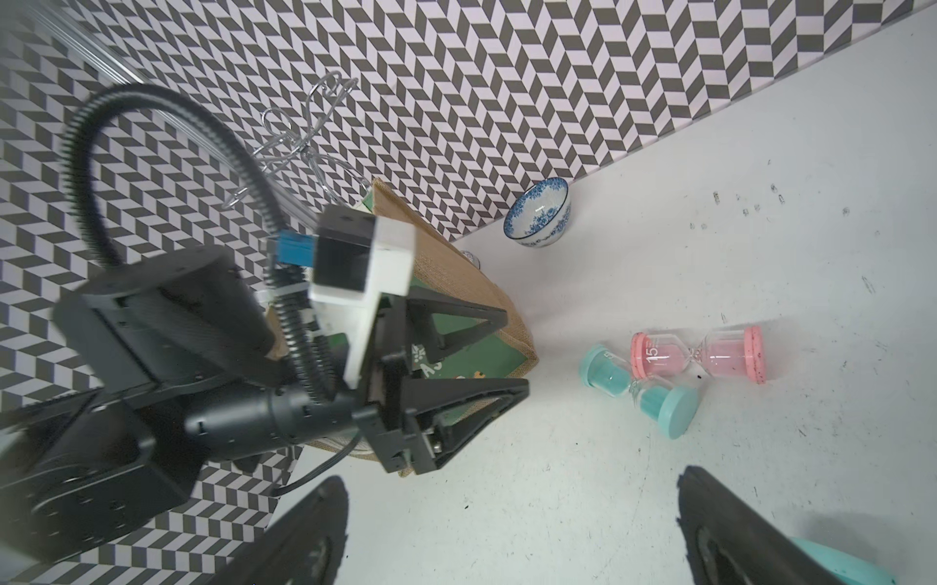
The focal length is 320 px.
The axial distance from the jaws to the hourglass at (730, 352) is 16.4 cm.
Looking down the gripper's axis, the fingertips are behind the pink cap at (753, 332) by 16.1 cm.
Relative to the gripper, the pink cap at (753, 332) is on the right.
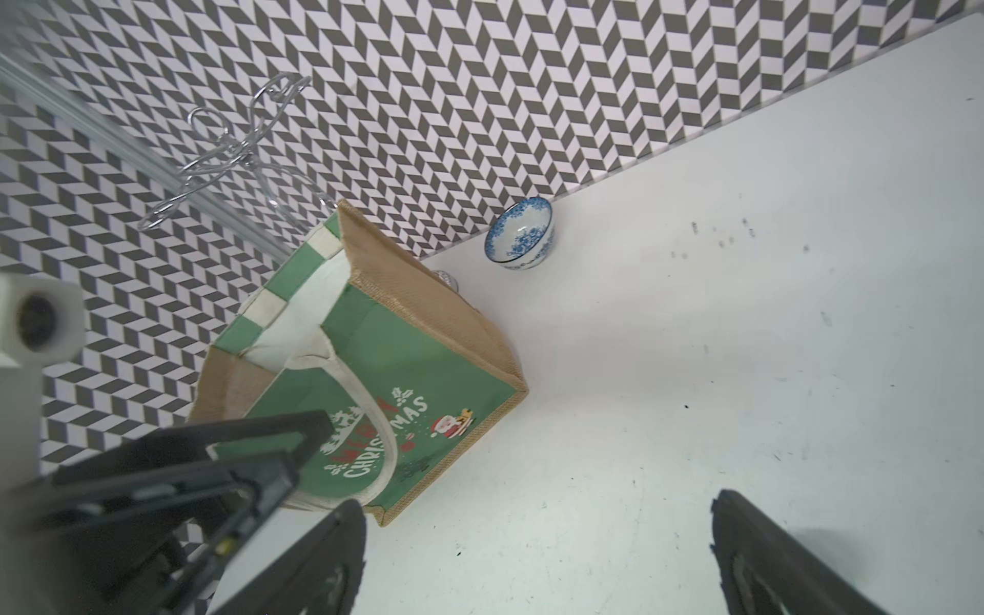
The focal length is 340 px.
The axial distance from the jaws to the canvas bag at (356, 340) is 19.4 cm.
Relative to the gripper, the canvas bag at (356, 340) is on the left.
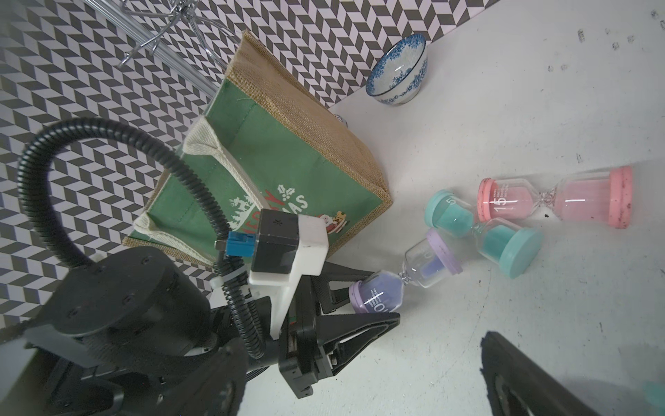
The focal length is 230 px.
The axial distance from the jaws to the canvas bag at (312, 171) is 21.9 cm.
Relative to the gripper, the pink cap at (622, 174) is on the right.
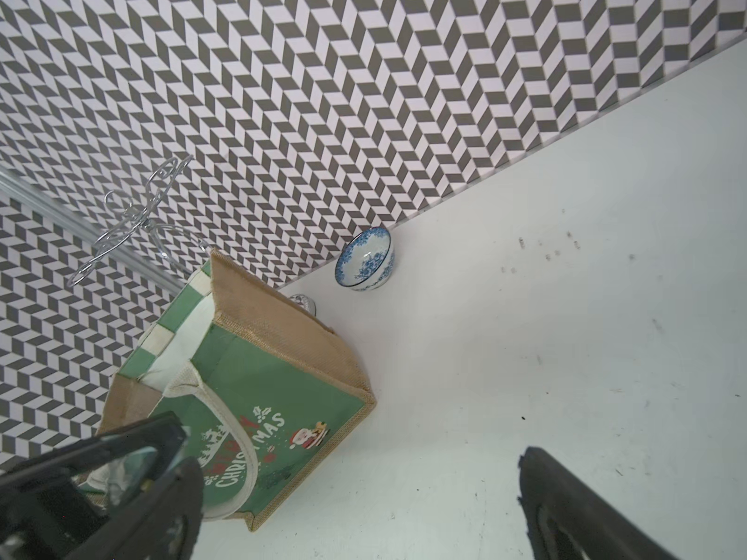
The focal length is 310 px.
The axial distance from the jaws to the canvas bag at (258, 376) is 20.6 cm.
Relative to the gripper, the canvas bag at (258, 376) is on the left.
